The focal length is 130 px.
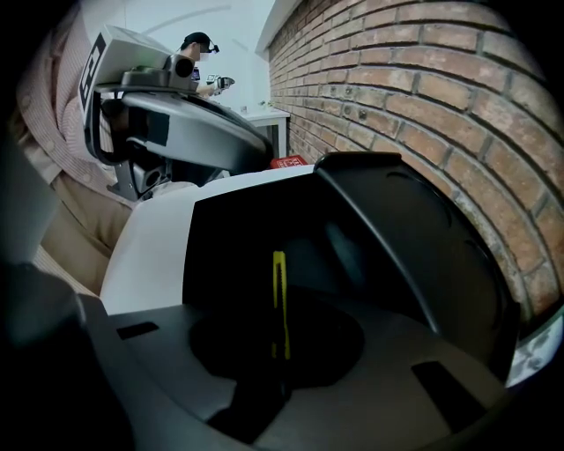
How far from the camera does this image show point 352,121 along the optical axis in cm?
32.3

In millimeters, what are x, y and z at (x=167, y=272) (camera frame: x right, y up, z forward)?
(-144, -61, 129)

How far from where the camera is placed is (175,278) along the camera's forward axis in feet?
0.410

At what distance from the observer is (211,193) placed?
0.704 ft

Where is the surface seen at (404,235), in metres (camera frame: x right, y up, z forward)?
(0.083, -0.008, 0.072)

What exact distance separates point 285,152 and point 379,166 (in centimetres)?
107.5

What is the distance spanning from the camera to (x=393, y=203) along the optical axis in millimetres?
90

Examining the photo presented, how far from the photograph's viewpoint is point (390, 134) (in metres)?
0.226

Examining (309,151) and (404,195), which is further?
(309,151)

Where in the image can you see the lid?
[414, 256]

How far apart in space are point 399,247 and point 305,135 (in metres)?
0.788

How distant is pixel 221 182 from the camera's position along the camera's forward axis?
23.4 centimetres

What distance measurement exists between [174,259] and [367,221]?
8.29 inches

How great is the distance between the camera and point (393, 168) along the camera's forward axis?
0.414ft

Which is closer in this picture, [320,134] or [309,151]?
[320,134]

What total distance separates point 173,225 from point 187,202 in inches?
1.98

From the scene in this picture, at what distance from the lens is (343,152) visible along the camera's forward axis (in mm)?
116

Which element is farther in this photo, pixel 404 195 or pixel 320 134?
pixel 320 134
